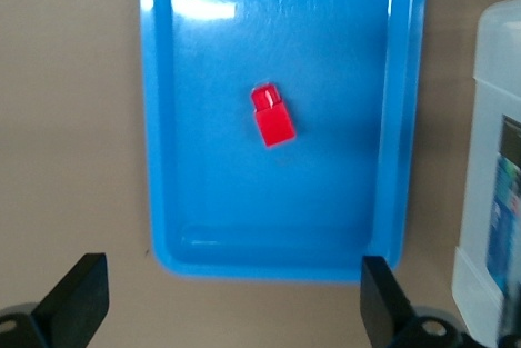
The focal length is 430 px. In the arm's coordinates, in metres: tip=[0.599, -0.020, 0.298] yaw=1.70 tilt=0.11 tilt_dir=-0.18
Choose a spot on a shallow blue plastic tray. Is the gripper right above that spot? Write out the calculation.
Shallow blue plastic tray: pixel (326, 27)
Spot straight below the gripper: (259, 130)
Error right in the image ~ 0.067 m
Error up in the image ~ 0.098 m
Image right, in the arm's axes = (cos(yaw), sin(yaw)) = (cos(1.70), sin(1.70)) = (-0.129, 0.992)
Image up, in the arm's axes = (-sin(yaw), cos(yaw)) = (-0.992, -0.129)
Move = error right * image right + error up * image up = 0.067 * (-0.129, 0.992) + 0.098 * (-0.992, -0.129) = (-0.106, 0.054) m
New position = tip + move = (0.599, -0.020) + (-0.106, 0.054) = (0.493, 0.034) m
Length of the move = sqrt((-0.106)**2 + 0.054**2) = 0.119 m
Lined up (within 0.02 m)? 0.119 >= 0.02, so no
